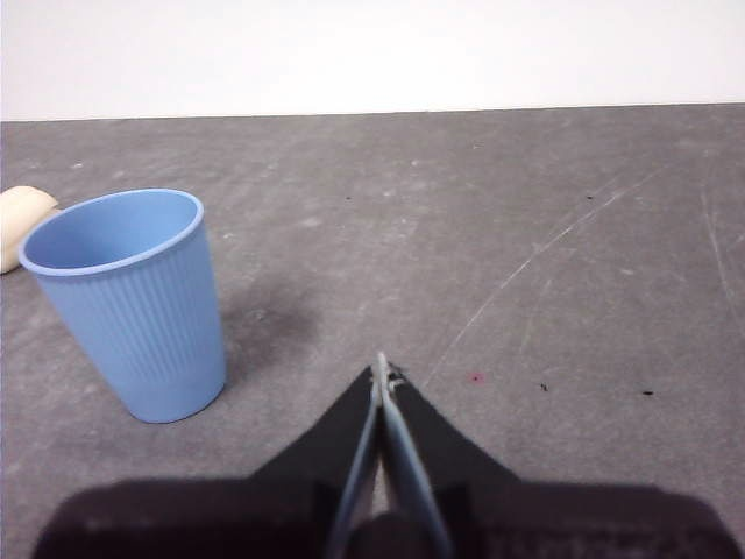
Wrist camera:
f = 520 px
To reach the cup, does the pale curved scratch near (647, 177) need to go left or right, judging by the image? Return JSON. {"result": "left"}
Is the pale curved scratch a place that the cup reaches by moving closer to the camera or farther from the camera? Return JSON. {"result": "farther"}
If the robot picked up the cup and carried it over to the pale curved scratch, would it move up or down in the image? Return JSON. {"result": "up"}
